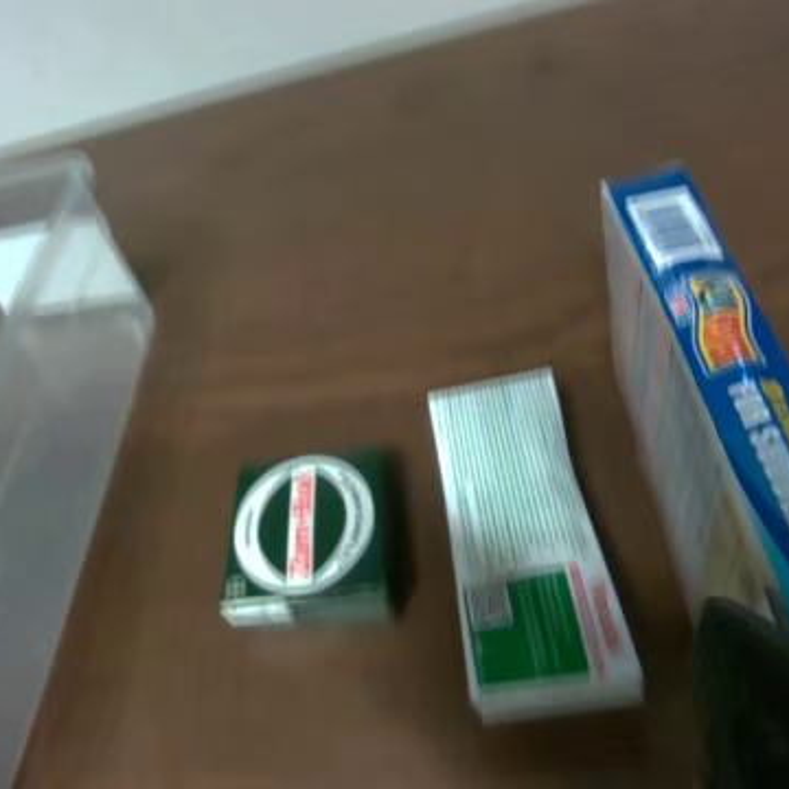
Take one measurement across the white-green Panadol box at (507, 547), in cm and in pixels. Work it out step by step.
Actual span ~ 4.6 cm
Edge pixels: (455, 555), (594, 536)
Span in pixels = sqrt((594 - 455)**2 + (555 - 536)**2) = 140 px
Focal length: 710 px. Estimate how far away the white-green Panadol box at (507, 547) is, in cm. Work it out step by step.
Distance from the camera = focal length * actual span / span in pixels = 710 * 4.6 / 140 = 23.3 cm
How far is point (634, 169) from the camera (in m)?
0.379
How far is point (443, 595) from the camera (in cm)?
26.2
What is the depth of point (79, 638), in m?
0.293
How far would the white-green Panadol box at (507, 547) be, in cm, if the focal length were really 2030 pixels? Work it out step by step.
Distance from the camera = focal length * actual span / span in pixels = 2030 * 4.6 / 140 = 66.7 cm
